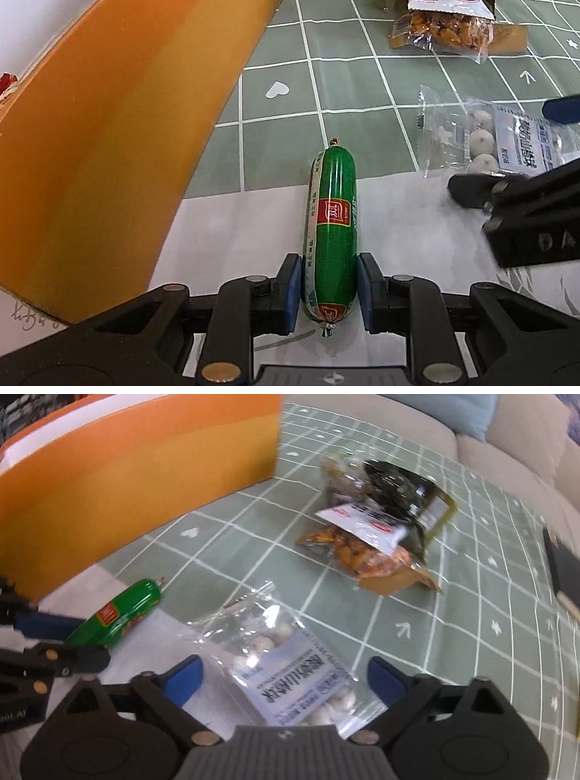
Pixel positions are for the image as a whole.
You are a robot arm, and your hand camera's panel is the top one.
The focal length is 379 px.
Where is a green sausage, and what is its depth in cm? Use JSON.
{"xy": [332, 220], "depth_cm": 15.1}
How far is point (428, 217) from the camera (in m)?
0.186
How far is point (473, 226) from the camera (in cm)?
18.5
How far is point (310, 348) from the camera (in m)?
0.148
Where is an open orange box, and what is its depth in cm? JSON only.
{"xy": [130, 79], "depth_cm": 11.8}
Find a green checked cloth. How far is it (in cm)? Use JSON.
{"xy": [332, 64], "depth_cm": 24.7}
